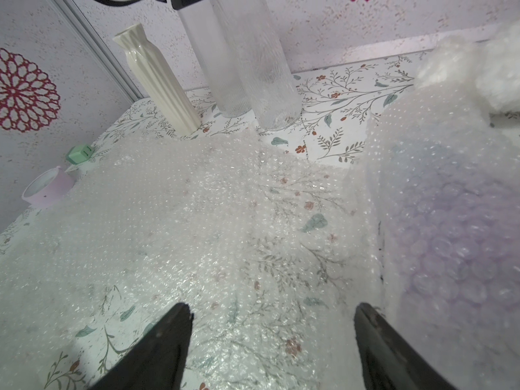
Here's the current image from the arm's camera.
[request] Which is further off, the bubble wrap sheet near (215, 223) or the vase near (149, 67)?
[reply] The vase.
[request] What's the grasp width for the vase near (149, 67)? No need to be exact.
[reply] About 0.06 meters.
